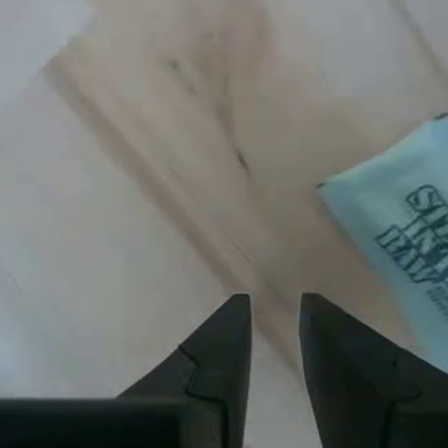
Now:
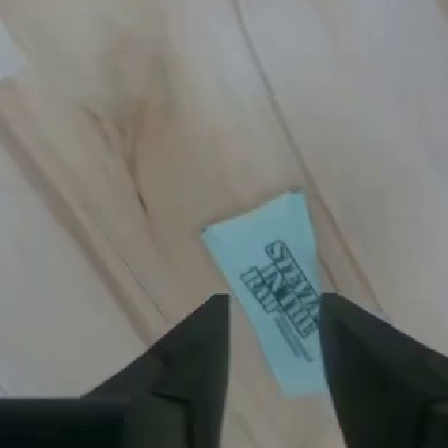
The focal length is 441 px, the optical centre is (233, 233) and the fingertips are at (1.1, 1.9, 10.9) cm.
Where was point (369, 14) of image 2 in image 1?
out of view
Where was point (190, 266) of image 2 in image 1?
[306, 231]
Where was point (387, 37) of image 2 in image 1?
out of view
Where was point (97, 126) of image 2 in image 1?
[176, 75]
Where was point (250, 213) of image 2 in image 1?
[382, 155]
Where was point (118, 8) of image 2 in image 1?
out of view
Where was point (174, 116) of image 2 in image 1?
[269, 46]
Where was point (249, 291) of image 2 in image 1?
[389, 257]
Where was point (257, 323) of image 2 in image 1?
[401, 297]
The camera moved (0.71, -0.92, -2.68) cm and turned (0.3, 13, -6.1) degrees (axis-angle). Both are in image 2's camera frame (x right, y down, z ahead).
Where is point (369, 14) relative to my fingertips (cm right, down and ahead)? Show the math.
Match in image 1: out of view, so can't triangulate
Depth by eye: about 12.8 cm
Right of the camera = (x - centre x) * depth / focal length = (369 - 233) * 12.8 / 441 = 3.9 cm
Down from the camera = (y - centre y) * depth / focal length = (14 - 233) * 12.8 / 441 = -6.4 cm
From the fingertips = (right, down, depth) - fingertips = (3.9, -6.4, 12.8) - (1.1, 1.9, 10.9) = (2.8, -8.3, 1.9) cm
Is that point where the fingertips would close? no
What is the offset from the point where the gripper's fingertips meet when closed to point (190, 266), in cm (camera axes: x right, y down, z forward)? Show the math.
Match in image 1: (306, 231)
Lens distortion: small
Without the rotation = (306, 231) rotated by (-0.3, -13, 6.1) degrees = (205, 236)
Shift in y = 236 - 266 = -30 px
Pixels from centre = 236 - 233 = 3 px
Depth = (focal length * move down - pixels from centre * move ahead) / shift = (441 * (-0.92) - 3 * (-2.68)) / (-30) = (-405.72 - (-8.04)) / (-30) = -397.68 / (-30) = 13.3 cm
Right of the camera = (x - centre x) * depth / focal length = (190 - 233) * 13.3 / 441 = -1.3 cm
Down from the camera = (y - centre y) * depth / focal length = (266 - 233) * 13.3 / 441 = 1.0 cm
From the fingertips = (right, down, depth) - fingertips = (-1.3, 1.0, 13.3) - (1.1, 1.9, 10.9) = (-2.4, -0.9, 2.4) cm
Is that point where the fingertips would close? no
